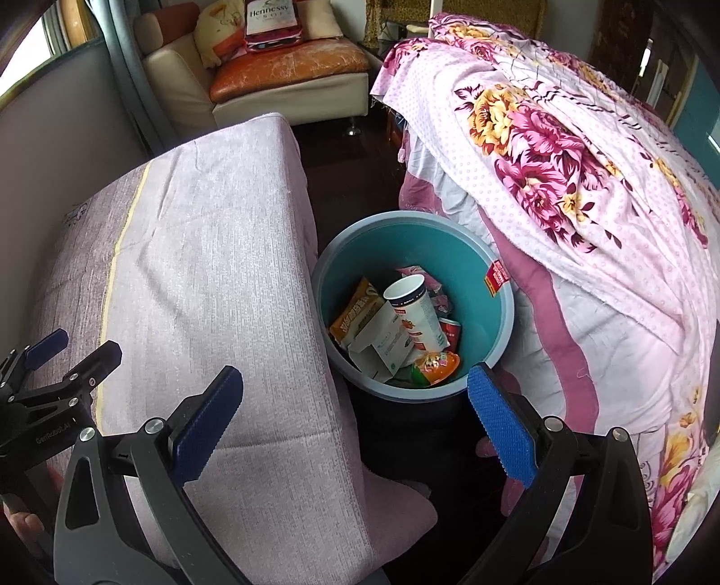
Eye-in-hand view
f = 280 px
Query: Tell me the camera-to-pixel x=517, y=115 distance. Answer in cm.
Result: About 27.8 centimetres.
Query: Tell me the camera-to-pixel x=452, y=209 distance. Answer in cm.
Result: About 50.5 centimetres.
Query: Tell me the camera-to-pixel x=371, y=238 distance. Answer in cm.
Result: About 36.2 centimetres.
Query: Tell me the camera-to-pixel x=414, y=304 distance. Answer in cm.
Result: About 34.2 centimetres.
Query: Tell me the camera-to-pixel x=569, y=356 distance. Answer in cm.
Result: About 26.1 centimetres.
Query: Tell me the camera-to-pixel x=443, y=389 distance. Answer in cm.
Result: About 24.3 centimetres.
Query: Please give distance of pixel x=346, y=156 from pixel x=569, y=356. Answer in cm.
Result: About 113.0 centimetres.
